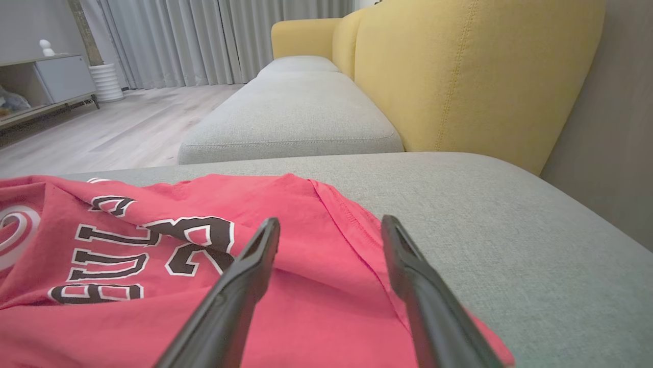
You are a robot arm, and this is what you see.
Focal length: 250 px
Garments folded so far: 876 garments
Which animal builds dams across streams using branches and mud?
The beaver
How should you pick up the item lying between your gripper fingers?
Pinch a fold and lift gently
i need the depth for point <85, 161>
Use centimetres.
131.9
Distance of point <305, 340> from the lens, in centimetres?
15.1
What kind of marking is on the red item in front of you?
Dark letters with white outlines
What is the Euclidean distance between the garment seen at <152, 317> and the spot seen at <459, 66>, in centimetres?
57.2
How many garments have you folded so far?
876 garments
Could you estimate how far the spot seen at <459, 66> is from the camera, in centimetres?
46.2
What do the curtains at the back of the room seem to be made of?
Fabric
